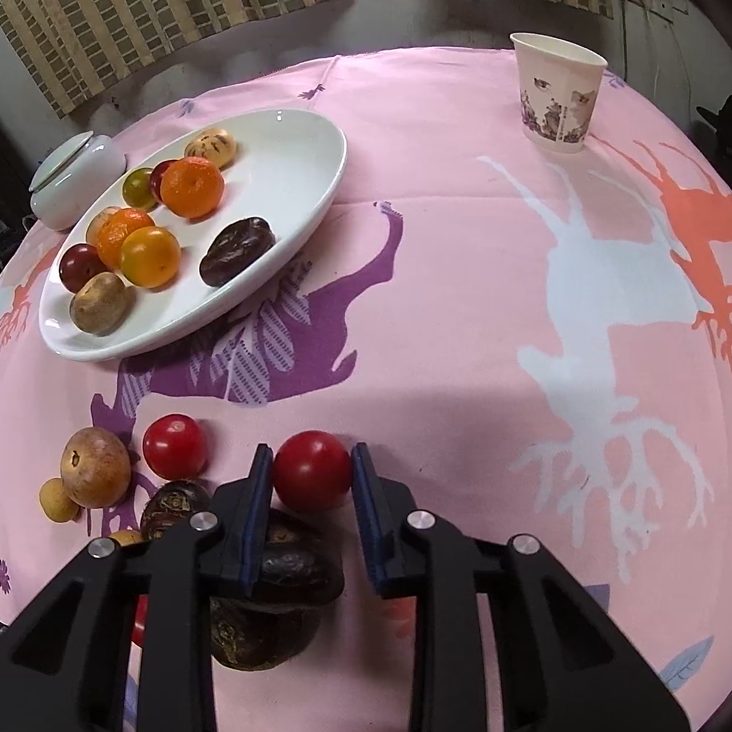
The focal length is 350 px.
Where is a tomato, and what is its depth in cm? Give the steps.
Location: (313, 471)
Endpoints: (312, 430), (312, 511)
Size in the image = 511 - 430 = 81 px
Real size ≈ 2.8 cm
Distance = focal length × real size / size in the image = 350 × 2.8 / 81 = 12.1 cm
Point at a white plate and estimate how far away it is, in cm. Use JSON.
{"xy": [284, 175], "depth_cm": 22.5}
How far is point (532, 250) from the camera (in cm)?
14.8
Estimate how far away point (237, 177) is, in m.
0.246
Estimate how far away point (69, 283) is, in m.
0.209
